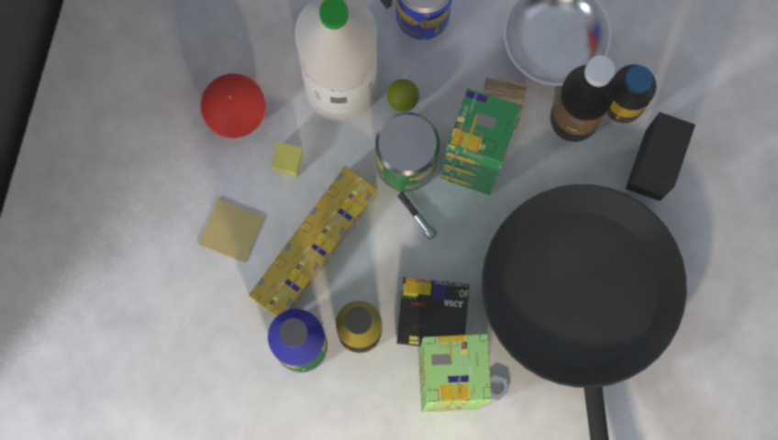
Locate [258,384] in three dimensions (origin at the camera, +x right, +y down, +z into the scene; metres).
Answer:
(-0.154, 0.194, 1.869)

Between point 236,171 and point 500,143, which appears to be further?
point 236,171

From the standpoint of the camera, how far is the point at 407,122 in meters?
1.809

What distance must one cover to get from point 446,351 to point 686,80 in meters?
0.512

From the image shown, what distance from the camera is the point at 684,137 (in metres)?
1.818

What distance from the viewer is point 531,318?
187.9 centimetres

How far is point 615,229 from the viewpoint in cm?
189.7

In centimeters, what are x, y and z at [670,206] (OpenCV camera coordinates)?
(33.8, -1.6, 190.6)

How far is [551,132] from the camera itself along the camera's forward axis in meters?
1.920

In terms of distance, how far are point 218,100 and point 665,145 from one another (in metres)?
0.520

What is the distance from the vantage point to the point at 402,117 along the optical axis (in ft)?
5.936

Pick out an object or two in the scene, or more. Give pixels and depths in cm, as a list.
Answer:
- box (454, 372): 165.5 cm

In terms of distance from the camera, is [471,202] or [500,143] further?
[471,202]

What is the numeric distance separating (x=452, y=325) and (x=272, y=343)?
0.759 feet

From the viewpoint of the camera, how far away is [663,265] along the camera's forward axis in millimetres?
1875

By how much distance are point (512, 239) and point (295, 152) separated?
277 mm

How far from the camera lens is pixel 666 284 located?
1.873 meters
